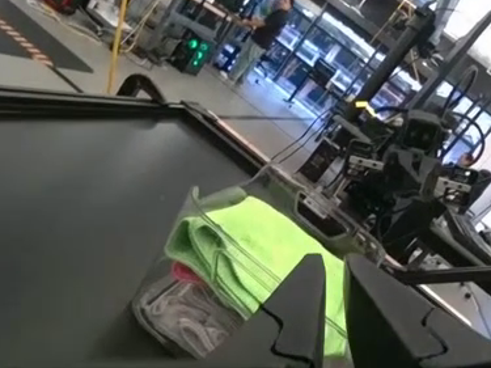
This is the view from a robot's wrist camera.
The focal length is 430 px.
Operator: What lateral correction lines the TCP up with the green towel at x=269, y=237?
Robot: left: 3.2 cm
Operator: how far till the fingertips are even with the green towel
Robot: 20.1 cm
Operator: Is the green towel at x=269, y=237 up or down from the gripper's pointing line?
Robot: down
